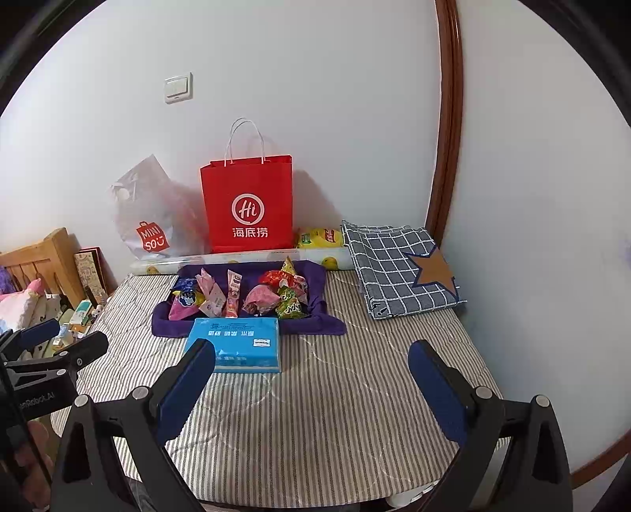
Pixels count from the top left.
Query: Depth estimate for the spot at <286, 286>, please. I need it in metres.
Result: 0.477 metres
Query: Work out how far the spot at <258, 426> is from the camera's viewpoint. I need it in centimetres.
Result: 30.0 centimetres
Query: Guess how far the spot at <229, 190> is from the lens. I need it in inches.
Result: 21.6 inches
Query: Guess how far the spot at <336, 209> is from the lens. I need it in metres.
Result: 0.729 metres
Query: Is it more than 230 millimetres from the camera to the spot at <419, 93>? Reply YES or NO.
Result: YES
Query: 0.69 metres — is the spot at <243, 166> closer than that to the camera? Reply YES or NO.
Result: YES
